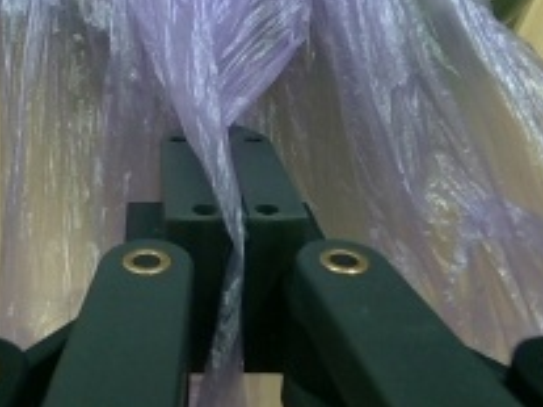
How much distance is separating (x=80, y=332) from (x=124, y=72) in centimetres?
6.4

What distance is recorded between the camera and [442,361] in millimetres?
62

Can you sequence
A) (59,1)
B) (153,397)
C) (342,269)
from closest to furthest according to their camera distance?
(153,397) → (342,269) → (59,1)

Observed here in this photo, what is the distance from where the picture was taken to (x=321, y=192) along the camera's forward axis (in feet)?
0.47

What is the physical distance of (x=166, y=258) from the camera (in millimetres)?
74

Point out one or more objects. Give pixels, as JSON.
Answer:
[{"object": "film", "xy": [161, 19]}]

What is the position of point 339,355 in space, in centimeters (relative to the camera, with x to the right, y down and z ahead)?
(0.7, 1.6, 6.6)

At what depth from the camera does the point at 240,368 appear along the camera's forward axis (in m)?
0.09

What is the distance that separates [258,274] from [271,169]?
0.066ft

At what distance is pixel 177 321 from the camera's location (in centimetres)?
6.3

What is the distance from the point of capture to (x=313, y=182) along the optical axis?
0.14 m

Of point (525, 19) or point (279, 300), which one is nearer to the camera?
point (279, 300)

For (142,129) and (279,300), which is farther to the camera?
(142,129)

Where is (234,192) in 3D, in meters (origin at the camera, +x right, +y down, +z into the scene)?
(-0.006, -0.002, 0.088)

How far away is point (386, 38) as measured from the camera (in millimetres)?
126

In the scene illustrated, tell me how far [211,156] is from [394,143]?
0.05m

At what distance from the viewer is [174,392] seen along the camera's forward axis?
54 millimetres

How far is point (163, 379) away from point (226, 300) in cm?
2.9
